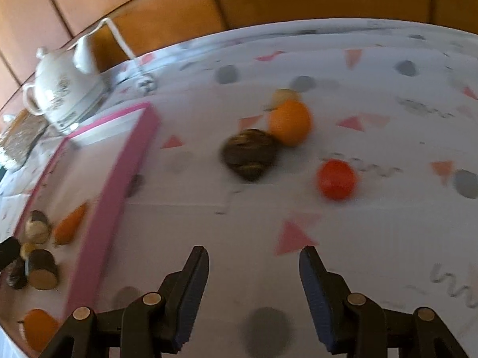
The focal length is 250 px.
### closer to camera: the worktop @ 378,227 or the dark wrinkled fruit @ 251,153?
The worktop.

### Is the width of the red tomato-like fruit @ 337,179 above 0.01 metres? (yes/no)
Yes.

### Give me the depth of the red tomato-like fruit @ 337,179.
Roughly 15.4 centimetres.

